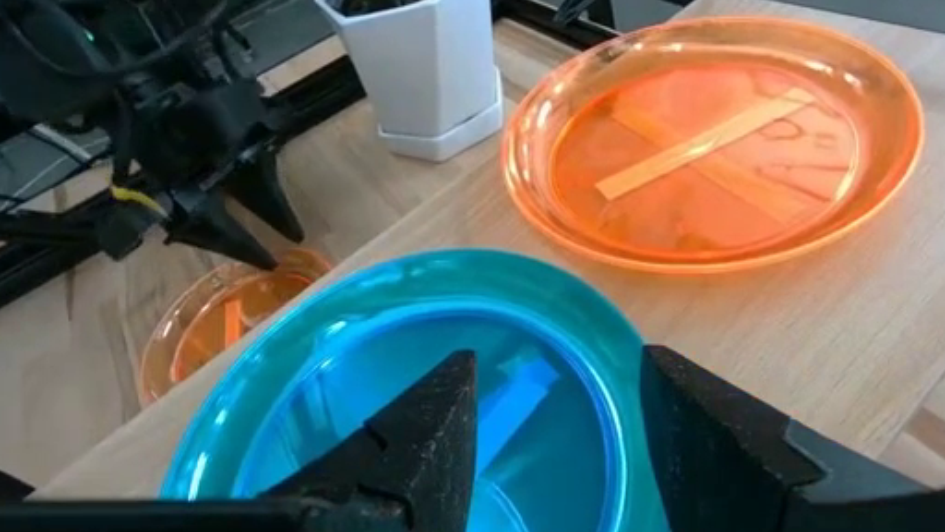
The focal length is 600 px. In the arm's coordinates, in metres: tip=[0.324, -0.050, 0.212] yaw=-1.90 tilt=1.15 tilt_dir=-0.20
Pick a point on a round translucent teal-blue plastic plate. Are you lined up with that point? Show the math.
Round translucent teal-blue plastic plate: at (569, 531)
Where the gripper would land if lowered straight down: (611, 493)
Gap right in the image: about -0.012 m
Gap up in the image: about -0.004 m
Image right, in the arm's axes = (cos(yaw), sin(yaw)) = (cos(-1.90), sin(-1.90)) = (-0.323, -0.946)
Image up, in the arm's axes = (-sin(yaw), cos(yaw)) = (0.946, -0.323)
Move = gap right * image right + gap up * image up = -0.012 * (-0.323, -0.946) + (-0.004) * (0.946, -0.323) = (0.000, 0.013) m
Goal = tip + move = (0.324, -0.050) + (0.000, 0.013) = (0.324, -0.037) m
Distance to move = sqrt(0.000^2 + 0.013^2) = 0.013 m
Lined up (within 0.02 m)? 0.013 < 0.02, so yes
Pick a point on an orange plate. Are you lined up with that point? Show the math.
Orange plate: at (711, 143)
Where the gripper would land if lowered straight down: (611, 493)
Gap right in the image: about 0.057 m
Gap up in the image: about 0.145 m
Image right, in the arm's axes = (cos(yaw), sin(yaw)) = (cos(-1.90), sin(-1.90)) = (-0.323, -0.946)
Image up, in the arm's axes = (-sin(yaw), cos(yaw)) = (0.946, -0.323)
Move = gap right * image right + gap up * image up = 0.057 * (-0.323, -0.946) + 0.145 * (0.946, -0.323) = (0.119, -0.101) m
Goal = tip + move = (0.324, -0.050) + (0.119, -0.101) = (0.443, -0.151) m
Distance to move = sqrt(0.119^2 + (-0.101)^2) = 0.156 m
Lined up (within 0.02 m)? 0.156 >= 0.02, so no
